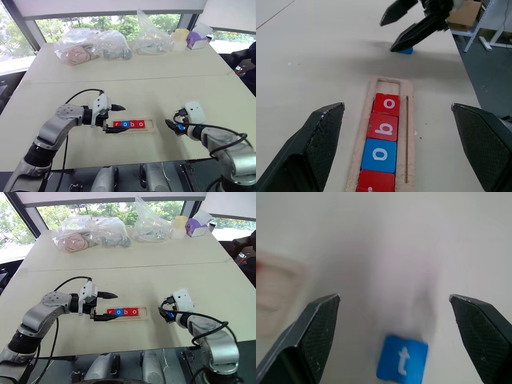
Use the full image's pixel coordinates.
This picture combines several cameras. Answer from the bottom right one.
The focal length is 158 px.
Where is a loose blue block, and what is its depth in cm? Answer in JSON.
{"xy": [402, 358], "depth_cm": 10.5}
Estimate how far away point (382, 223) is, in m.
0.141
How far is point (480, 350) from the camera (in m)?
0.070
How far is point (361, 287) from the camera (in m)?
0.123
